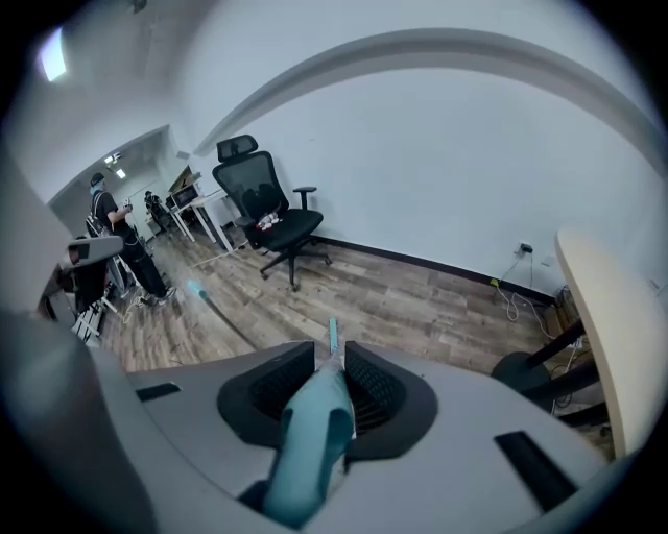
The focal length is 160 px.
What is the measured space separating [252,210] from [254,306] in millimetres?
795

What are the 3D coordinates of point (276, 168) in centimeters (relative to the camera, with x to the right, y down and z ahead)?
(-55.5, -95.2, 136.3)

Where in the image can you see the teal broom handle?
(314,439)

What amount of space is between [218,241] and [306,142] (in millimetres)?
1938

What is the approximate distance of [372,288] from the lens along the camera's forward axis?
116.2 cm

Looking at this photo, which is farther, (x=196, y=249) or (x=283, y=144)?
(x=196, y=249)

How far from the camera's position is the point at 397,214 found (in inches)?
42.21

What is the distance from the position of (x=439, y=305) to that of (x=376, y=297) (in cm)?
45.0

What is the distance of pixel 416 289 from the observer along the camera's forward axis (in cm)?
107.5

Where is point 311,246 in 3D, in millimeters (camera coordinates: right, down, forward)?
(-230, -201, 1707)

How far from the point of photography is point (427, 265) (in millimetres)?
1185

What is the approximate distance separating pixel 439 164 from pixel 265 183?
4.281 ft

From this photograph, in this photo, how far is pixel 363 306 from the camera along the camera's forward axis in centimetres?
106.0

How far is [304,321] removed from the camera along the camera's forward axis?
41.07 inches

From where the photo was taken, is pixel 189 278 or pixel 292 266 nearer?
pixel 292 266

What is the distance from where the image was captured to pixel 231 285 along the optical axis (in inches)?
57.55

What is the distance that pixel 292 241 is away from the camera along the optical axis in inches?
42.02

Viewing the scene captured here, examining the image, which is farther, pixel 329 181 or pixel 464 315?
pixel 329 181
